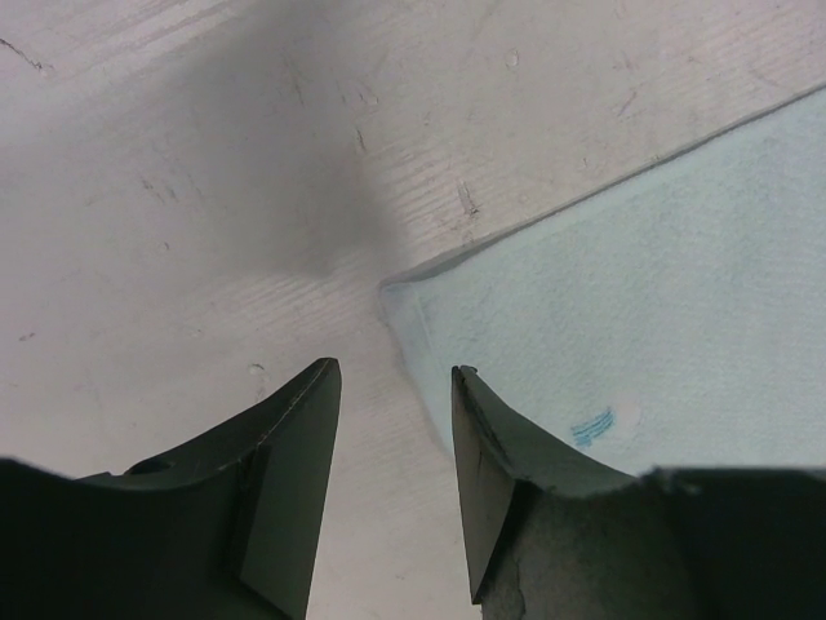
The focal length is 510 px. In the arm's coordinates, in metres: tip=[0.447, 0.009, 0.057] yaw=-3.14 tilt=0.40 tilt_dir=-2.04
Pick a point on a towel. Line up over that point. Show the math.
Towel: at (647, 322)
Spot straight below the gripper: (377, 306)
Error right in the image ≈ 0.115 m
Error up in the image ≈ -0.020 m
Image right, in the arm's axes = (cos(yaw), sin(yaw)) = (cos(-3.14), sin(-3.14)) = (-1.000, -0.002)
Image up, in the arm's axes = (-sin(yaw), cos(yaw)) = (0.002, -1.000)
Move = error right × image right + error up × image up = 0.115 × (-1.000, -0.002) + (-0.020) × (0.002, -1.000) = (-0.115, 0.020) m
Goal = tip + move = (0.447, 0.009) + (-0.115, 0.020) = (0.332, 0.029) m
Length of the move = √((-0.115)² + 0.020²) = 0.117 m
Lined up before the move (within 0.02 m)? 0.117 ≥ 0.02, so no
